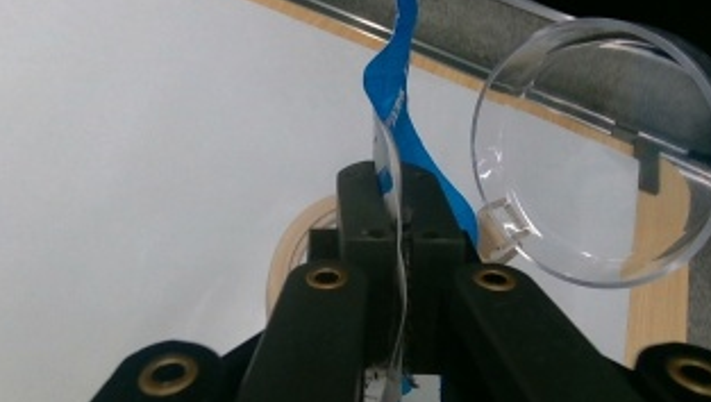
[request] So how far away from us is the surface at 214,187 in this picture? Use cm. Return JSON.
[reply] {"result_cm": 28.4}
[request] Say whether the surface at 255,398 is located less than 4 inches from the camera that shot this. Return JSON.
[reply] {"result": true}
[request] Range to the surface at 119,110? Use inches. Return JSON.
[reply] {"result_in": 11.7}
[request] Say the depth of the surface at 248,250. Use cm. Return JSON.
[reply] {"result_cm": 27.0}
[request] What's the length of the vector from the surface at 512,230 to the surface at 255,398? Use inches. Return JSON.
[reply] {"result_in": 5.5}
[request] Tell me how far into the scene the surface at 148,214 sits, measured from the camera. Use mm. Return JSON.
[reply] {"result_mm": 269}
